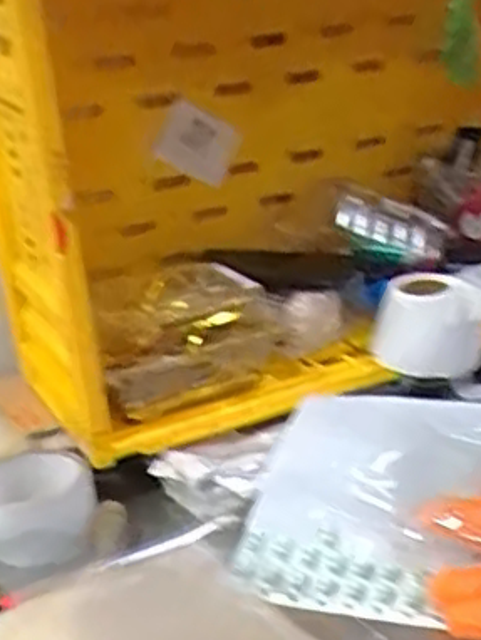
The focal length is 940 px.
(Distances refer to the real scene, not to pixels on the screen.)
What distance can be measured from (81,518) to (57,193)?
0.257 m

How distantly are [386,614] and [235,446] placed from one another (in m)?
0.220

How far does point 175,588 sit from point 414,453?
0.239m

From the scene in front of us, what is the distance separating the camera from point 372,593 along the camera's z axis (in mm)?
674

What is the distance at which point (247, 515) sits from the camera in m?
0.739

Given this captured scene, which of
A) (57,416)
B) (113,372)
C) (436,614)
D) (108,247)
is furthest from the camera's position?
(108,247)

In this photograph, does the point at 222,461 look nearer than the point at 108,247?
Yes

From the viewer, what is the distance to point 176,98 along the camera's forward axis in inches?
36.84

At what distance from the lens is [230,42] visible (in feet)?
3.088

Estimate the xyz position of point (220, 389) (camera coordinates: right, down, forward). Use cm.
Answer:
(-1.8, 6.4, 85.8)

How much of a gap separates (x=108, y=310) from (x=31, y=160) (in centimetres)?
14.2

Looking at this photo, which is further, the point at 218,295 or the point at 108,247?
the point at 108,247

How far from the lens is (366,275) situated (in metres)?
0.967

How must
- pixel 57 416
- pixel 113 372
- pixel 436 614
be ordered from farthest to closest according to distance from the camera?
pixel 57 416 → pixel 113 372 → pixel 436 614

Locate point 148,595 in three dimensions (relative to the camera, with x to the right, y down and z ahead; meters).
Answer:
(-0.069, 0.206, 0.684)

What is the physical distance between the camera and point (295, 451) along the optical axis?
0.805 m

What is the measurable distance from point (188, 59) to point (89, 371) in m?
0.338

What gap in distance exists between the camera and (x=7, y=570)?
29.15 inches

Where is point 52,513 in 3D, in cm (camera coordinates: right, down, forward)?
(-15.4, 15.8, 75.5)

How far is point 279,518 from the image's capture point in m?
0.736

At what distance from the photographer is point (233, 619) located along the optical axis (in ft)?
2.110

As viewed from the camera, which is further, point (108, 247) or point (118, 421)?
point (108, 247)

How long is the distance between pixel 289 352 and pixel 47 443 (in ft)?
0.796
